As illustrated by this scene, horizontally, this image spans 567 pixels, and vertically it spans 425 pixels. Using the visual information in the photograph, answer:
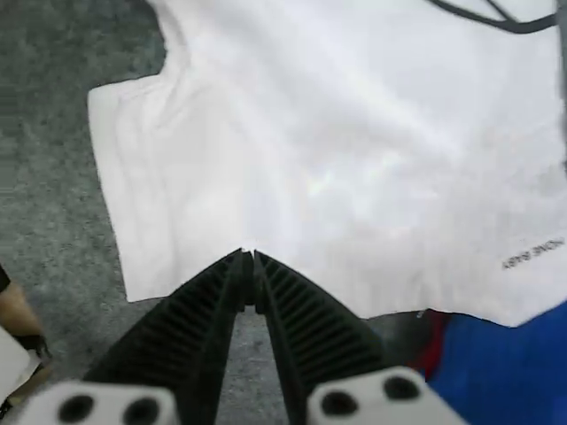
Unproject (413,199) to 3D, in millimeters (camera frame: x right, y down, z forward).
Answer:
(65, -4, 194)

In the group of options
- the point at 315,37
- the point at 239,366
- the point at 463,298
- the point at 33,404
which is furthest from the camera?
the point at 239,366

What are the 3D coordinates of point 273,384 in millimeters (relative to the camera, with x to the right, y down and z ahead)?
(-3, 110, 250)

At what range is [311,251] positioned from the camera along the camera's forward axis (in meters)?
0.21

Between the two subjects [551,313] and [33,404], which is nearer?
[33,404]

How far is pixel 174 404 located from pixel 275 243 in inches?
5.22

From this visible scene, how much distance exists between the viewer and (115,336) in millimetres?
231

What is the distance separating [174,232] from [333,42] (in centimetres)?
11.5

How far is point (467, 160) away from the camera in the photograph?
0.19 metres

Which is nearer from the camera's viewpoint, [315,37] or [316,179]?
[315,37]

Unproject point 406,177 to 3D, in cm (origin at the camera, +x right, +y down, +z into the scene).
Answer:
(6.0, -1.4, 18.9)

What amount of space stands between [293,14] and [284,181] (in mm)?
70

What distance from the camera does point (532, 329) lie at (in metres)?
0.19

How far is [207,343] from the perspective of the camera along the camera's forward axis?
0.301 ft

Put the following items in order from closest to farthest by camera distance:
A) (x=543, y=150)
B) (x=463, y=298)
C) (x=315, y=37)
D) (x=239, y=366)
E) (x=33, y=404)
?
(x=33, y=404) → (x=315, y=37) → (x=543, y=150) → (x=463, y=298) → (x=239, y=366)

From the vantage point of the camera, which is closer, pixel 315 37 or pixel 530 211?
pixel 315 37

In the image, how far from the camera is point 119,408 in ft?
0.23

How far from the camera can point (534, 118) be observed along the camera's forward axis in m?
0.18

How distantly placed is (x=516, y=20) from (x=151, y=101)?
152 millimetres

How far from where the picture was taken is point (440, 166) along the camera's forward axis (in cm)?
18.7

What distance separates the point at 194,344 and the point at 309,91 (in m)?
0.12

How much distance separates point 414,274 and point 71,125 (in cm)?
18.1

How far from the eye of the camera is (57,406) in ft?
0.23
